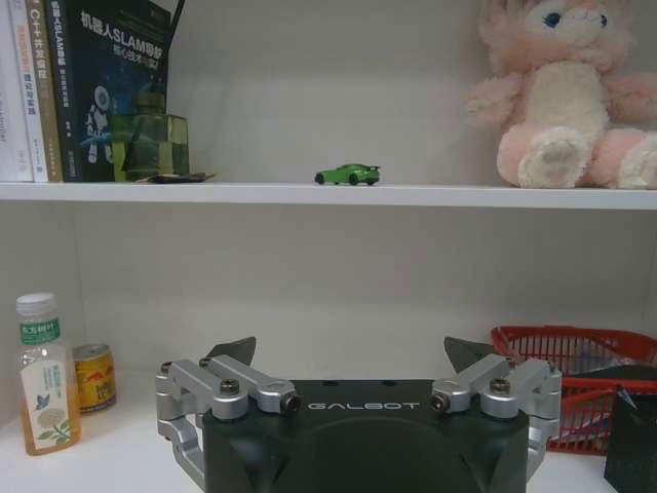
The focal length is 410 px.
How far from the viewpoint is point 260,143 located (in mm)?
647

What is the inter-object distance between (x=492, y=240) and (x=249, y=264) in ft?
1.312

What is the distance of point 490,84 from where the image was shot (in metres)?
0.489

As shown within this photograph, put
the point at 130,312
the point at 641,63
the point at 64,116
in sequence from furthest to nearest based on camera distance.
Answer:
the point at 130,312 > the point at 641,63 > the point at 64,116

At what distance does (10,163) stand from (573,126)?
2.236ft

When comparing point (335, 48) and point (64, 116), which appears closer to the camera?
point (64, 116)

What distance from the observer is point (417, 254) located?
0.660m

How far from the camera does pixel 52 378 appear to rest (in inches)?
19.88

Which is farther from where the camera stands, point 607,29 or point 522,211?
point 522,211

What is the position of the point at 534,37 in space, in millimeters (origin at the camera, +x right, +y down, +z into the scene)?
(248, -261, 487)

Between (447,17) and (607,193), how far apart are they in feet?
1.187

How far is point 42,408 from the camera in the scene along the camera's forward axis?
50.4cm

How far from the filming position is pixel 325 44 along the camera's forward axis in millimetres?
610

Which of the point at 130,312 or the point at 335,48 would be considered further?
the point at 130,312

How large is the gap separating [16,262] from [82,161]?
0.222 meters

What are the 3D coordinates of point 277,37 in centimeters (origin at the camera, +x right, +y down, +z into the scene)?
(-8.0, -32.8, 61.4)

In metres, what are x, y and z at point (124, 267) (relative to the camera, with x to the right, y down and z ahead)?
(-0.362, 0.027, 0.709)

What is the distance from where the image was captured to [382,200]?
1.350 feet

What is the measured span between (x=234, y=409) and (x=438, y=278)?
0.576 meters

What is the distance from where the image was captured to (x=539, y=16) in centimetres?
48.8

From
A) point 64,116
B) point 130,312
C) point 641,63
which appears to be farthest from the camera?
point 130,312

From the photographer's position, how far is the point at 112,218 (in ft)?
2.277

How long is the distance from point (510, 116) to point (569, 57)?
9.2 cm
